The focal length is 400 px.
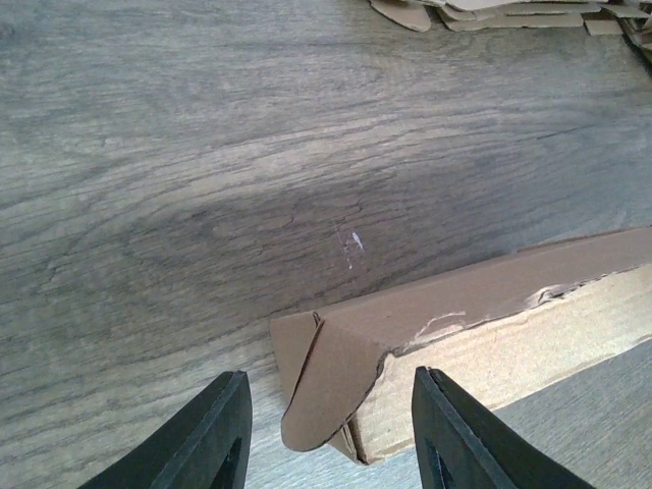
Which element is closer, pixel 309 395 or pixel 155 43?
pixel 309 395

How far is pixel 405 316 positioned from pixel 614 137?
1.187 feet

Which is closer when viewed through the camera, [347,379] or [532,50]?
[347,379]

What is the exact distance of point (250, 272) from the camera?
0.222 meters

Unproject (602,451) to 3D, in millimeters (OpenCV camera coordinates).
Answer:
(183, 137, 266)

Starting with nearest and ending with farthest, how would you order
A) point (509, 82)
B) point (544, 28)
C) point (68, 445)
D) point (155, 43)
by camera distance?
point (68, 445), point (155, 43), point (509, 82), point (544, 28)

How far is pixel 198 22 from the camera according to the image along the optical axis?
25.2 cm

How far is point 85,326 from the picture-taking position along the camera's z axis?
0.190 metres

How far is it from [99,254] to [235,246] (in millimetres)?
68

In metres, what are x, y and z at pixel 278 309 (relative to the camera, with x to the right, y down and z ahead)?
(-0.029, 0.034, 0.222)

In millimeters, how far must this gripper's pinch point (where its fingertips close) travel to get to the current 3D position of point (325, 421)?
18

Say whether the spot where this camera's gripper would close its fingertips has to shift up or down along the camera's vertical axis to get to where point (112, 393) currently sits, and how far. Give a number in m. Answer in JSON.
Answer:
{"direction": "down", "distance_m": 0.034}

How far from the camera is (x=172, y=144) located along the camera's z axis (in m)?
0.227

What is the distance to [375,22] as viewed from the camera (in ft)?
0.985

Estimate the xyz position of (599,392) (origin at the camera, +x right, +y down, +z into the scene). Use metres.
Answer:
(0.190, 0.102, 0.278)

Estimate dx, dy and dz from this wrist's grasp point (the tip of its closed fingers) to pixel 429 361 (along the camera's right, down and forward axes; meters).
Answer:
(0.034, 0.005, 0.044)

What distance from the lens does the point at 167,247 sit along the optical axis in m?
0.212

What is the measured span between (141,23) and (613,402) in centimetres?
40.2

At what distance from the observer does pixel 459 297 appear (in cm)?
11.9

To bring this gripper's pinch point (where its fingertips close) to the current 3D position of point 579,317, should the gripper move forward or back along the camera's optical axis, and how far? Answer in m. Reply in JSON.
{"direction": "forward", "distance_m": 0.072}

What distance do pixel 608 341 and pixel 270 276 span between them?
16.5cm

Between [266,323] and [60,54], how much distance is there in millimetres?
188

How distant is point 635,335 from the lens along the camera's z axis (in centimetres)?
17.5

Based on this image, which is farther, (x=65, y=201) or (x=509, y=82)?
(x=509, y=82)

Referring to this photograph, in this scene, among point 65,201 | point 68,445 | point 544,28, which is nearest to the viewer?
point 68,445

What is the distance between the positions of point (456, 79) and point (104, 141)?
25.3 centimetres

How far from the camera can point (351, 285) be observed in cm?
23.9
